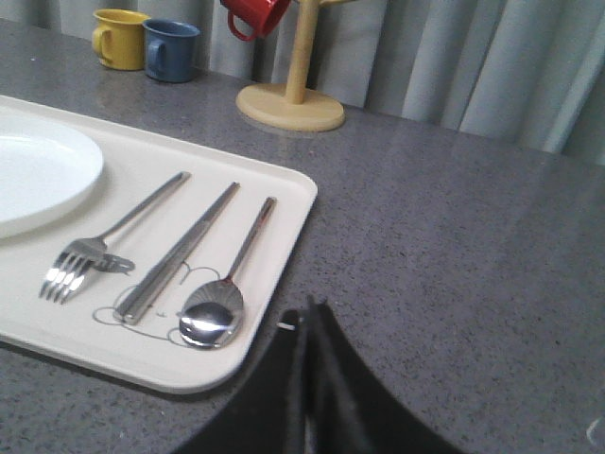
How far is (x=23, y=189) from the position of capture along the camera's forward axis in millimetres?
368

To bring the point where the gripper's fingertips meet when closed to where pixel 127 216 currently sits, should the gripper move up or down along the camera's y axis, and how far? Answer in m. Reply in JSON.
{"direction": "up", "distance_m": 0.032}

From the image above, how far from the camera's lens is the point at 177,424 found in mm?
231

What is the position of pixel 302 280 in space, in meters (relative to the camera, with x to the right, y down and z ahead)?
(0.002, 0.047, 0.339)

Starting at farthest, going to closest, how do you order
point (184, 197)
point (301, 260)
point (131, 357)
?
point (184, 197)
point (301, 260)
point (131, 357)

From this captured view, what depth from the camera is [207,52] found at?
2.352 feet

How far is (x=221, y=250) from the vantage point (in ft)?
1.152

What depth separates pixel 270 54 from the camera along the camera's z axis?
0.706m

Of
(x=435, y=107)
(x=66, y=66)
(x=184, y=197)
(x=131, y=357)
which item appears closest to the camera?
(x=131, y=357)

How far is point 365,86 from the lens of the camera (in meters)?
0.682

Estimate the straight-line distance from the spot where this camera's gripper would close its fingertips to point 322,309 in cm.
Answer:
1.2

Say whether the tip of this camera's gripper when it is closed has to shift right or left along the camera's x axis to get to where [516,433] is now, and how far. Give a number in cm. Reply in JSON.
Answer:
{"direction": "right", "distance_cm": 11.7}

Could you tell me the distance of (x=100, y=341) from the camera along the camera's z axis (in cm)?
26.3

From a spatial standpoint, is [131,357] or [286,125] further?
[286,125]

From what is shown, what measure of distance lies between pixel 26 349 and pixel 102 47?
0.496 meters

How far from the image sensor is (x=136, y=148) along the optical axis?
459 mm

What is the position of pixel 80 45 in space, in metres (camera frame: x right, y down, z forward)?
(-0.331, -0.257, 0.710)

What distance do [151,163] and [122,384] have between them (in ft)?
0.797

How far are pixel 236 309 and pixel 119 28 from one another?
0.493 meters

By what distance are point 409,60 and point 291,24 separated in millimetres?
175

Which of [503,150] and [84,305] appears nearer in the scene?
[84,305]

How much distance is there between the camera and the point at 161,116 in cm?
54.1

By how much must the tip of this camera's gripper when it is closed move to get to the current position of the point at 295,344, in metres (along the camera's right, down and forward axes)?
(-0.004, -0.007, -0.025)

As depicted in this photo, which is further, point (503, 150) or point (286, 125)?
point (503, 150)

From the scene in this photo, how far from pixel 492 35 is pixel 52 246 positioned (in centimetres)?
58.2

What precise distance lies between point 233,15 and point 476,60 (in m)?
0.334

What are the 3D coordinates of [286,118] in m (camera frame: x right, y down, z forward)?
(-0.016, -0.121, 0.578)
